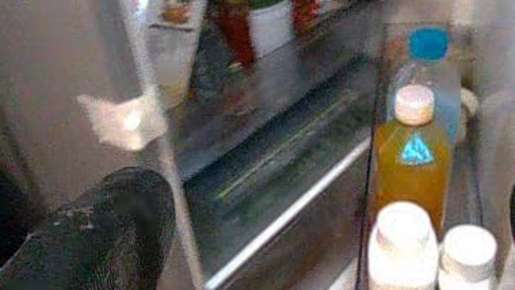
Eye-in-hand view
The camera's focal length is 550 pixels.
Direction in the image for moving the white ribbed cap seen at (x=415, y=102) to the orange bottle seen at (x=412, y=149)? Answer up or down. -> Down.
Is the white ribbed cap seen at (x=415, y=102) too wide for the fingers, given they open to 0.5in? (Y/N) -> Y.
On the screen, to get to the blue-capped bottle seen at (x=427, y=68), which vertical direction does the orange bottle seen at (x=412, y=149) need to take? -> Up.
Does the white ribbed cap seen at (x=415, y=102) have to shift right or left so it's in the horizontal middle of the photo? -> Left.
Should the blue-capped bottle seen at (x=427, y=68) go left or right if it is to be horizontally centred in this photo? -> Left.
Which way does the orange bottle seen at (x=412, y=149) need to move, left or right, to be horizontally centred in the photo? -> Left.
